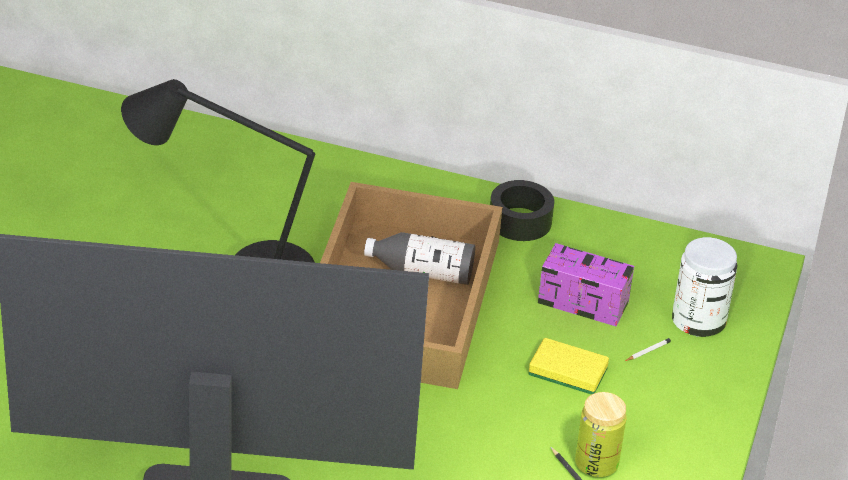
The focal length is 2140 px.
(1) Would you say the jar seen at (601, 434) lies more than 20 ft from where the camera is?
Solution: no
(2) The sponge seen at (568, 366) is how far from the camera? Reply in plain English.
Solution: I'd say 11.0 ft.
(3) What's the distance from my viewpoint to the box seen at (585, 284)? Reply in plain English.
Solution: 11.3 ft or so.
(4) Need the closer of the bottle seen at (425, 256) and the spot at pixel (108, 90) to the camera. Reply in plain English.
Solution: It looks like the bottle seen at (425, 256) is nearer.
